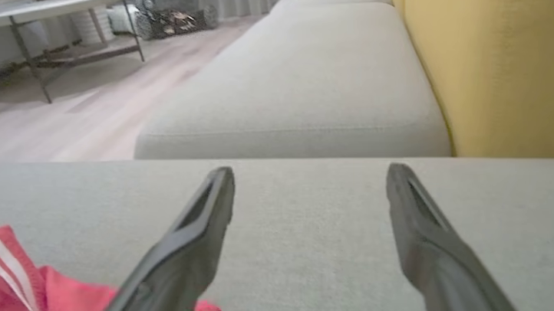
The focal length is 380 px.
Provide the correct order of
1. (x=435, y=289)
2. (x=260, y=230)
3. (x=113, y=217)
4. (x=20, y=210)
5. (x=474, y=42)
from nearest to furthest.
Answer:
(x=435, y=289), (x=260, y=230), (x=113, y=217), (x=20, y=210), (x=474, y=42)

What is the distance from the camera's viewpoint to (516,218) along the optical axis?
304 mm

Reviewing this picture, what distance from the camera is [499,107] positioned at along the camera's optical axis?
493 mm

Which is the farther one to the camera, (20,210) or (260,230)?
(20,210)

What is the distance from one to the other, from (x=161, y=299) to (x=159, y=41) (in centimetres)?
334.8

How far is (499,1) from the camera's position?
442 millimetres

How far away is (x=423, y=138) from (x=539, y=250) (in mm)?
342

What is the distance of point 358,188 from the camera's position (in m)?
0.376

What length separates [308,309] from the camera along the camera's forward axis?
0.258 meters

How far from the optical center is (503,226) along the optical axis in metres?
0.299

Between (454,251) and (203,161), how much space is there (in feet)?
1.471

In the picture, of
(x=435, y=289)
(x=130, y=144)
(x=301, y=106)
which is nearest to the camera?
(x=435, y=289)

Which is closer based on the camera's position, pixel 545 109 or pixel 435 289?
pixel 435 289

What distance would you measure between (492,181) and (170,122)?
539 millimetres

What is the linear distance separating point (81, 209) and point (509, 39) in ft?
1.770

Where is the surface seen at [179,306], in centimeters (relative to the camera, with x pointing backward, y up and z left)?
(-7.5, -2.9, 1.9)

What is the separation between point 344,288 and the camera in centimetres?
26.7

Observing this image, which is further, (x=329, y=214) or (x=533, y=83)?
(x=533, y=83)

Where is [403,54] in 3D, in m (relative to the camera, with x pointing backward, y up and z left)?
(-0.847, 0.235, -0.293)

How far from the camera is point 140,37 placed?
11.003ft

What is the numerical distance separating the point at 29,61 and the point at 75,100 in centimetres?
48.2

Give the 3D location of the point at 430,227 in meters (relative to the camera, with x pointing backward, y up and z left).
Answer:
(-0.079, -0.016, -0.033)

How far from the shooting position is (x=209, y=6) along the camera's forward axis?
3406 millimetres
